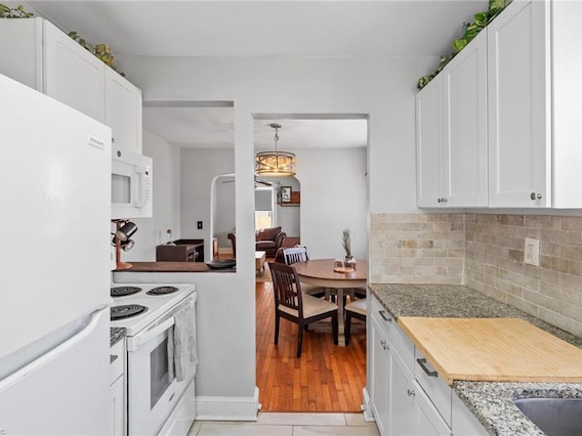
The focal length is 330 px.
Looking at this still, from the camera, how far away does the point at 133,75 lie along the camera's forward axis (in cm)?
220

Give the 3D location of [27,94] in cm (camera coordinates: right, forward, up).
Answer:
(-57, 73, 27)

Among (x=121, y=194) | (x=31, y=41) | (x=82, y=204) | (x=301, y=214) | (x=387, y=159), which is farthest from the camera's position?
(x=301, y=214)

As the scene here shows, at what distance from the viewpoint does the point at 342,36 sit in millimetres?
1926

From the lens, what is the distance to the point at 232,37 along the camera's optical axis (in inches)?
76.5

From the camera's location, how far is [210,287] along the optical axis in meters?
2.23

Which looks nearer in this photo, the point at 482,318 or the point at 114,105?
the point at 482,318

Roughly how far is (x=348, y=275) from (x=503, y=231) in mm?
1684

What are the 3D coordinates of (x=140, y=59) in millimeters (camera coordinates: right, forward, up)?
(-981, 2193, 1037)

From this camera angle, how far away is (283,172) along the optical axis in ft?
14.6

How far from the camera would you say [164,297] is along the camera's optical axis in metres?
1.90

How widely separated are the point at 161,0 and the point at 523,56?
1.59 meters

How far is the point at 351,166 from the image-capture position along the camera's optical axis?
238 inches

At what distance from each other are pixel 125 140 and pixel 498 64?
1899 mm

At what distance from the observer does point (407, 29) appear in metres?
1.86

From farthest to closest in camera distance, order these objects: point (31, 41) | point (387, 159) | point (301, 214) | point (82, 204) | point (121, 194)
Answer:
point (301, 214)
point (387, 159)
point (121, 194)
point (31, 41)
point (82, 204)

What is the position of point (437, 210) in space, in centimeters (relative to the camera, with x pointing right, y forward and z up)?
(95, 214, 5)

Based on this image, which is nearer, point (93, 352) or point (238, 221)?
point (93, 352)

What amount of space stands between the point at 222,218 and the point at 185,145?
2572 mm

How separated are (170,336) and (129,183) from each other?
2.78ft

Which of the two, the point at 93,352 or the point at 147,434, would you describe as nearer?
the point at 93,352

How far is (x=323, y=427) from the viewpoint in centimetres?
213

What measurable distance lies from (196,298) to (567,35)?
2.19 metres
